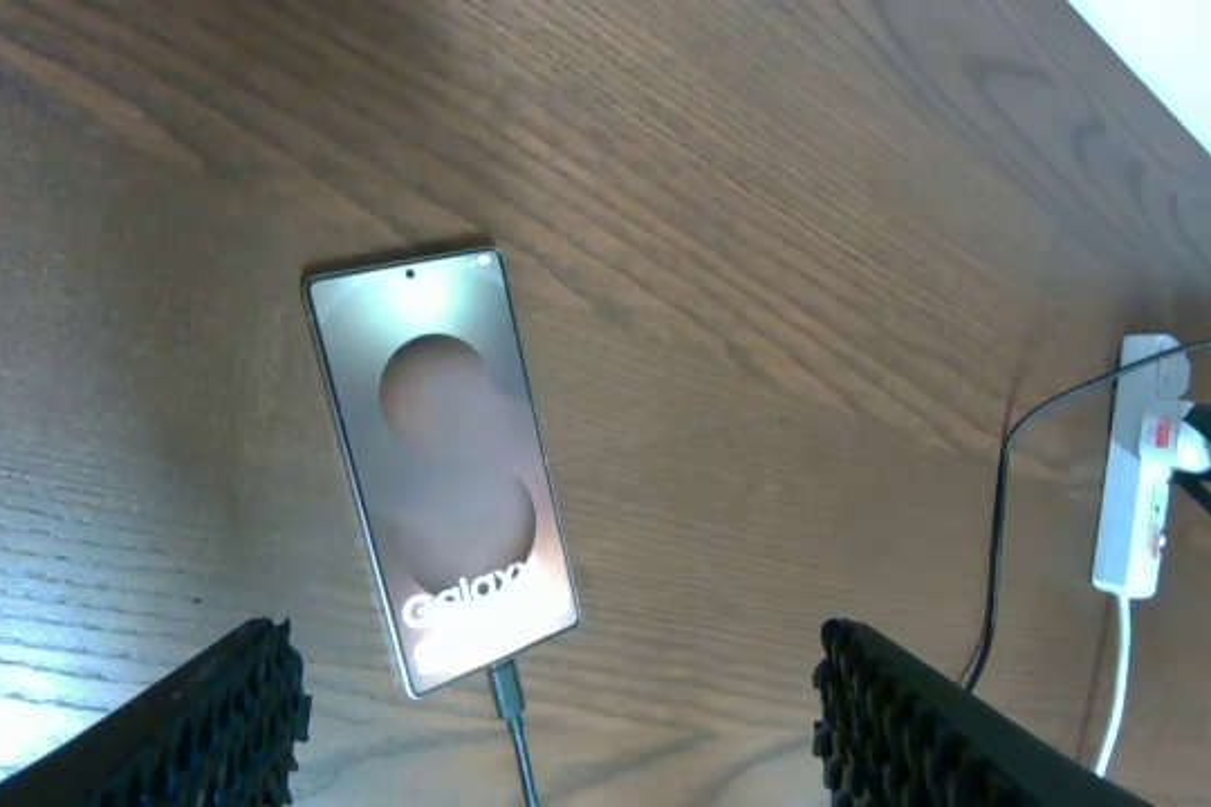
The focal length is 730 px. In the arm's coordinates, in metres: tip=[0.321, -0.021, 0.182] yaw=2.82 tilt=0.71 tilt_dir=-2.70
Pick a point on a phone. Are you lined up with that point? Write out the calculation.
Phone: at (416, 326)
Where the gripper would land if lowered straight down: (283, 503)
Offset right in the image ~ 0.044 m
Offset up in the image ~ 0.065 m
Image right, in the arm's axes = (cos(yaw), sin(yaw)) = (cos(2.82), sin(2.82)) = (-0.949, 0.316)
Image up, in the arm's axes = (-sin(yaw), cos(yaw)) = (-0.316, -0.949)
Move = offset right * image right + offset up * image up = 0.044 * (-0.949, 0.316) + 0.065 * (-0.316, -0.949) = (-0.062, -0.048) m
New position = tip + move = (0.321, -0.021) + (-0.062, -0.048) = (0.259, -0.069) m
Length of the move = sqrt((-0.062)**2 + (-0.048)**2) = 0.078 m
Lined up (within 0.02 m)? 0.078 >= 0.02, so no
